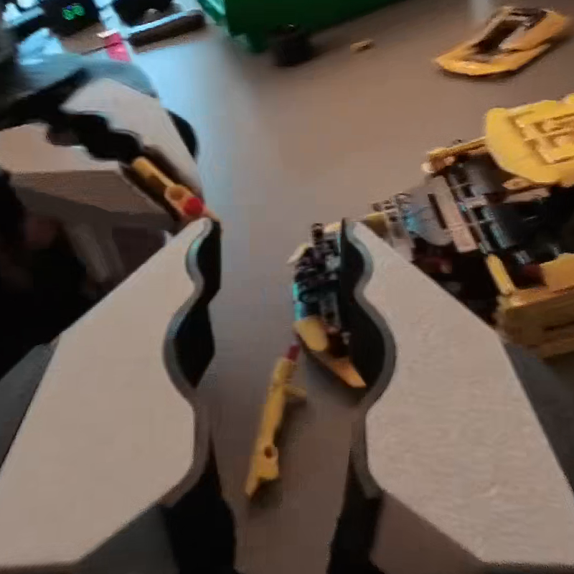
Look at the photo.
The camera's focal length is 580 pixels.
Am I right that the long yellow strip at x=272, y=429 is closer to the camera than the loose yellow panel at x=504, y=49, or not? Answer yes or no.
yes
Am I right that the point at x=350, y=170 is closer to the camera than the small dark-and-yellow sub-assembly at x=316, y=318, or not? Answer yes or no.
no
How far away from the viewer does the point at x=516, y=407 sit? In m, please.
Estimated at 0.082 m.
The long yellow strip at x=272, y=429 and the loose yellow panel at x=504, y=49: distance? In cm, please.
It's about 37.4 cm.
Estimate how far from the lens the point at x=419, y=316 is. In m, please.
It's about 0.100 m away.
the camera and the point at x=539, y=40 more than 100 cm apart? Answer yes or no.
no
